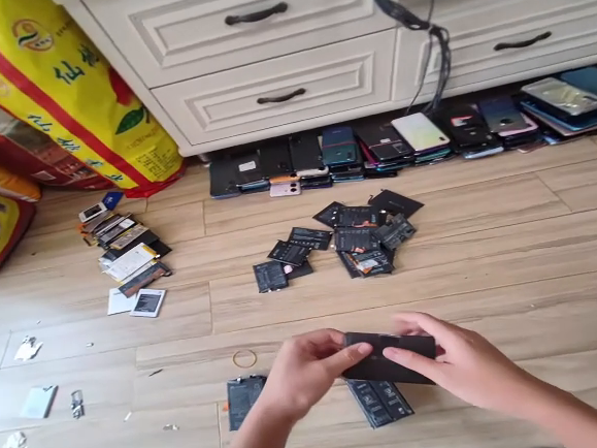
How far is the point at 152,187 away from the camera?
2.889ft

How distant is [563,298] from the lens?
54.4 centimetres

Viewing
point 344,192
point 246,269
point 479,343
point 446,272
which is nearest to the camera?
point 479,343

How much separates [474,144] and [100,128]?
2.589ft

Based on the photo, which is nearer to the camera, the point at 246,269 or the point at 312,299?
the point at 312,299

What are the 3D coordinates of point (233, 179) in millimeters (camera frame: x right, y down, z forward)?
(-160, -141, 795)

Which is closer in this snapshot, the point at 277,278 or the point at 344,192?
the point at 277,278

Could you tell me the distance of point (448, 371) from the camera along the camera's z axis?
29.3cm

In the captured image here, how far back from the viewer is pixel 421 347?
1.068ft

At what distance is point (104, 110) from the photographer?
2.163 ft

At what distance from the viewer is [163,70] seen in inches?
25.52

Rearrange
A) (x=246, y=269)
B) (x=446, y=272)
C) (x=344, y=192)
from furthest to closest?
(x=344, y=192), (x=246, y=269), (x=446, y=272)

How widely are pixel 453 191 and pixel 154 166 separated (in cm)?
71.6

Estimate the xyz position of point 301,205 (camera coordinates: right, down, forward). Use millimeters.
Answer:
(6, -54, 764)

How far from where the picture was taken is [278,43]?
0.638 m

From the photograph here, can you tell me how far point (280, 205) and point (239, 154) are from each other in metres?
0.227

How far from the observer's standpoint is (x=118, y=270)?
2.335 ft

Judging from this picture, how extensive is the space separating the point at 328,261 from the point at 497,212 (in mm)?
364

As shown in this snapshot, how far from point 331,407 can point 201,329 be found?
30.2 centimetres

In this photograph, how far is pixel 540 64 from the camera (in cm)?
75.8

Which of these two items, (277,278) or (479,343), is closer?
(479,343)

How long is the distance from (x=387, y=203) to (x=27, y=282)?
934mm

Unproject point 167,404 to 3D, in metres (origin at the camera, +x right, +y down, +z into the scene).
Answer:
(-0.233, 0.425, 0.526)
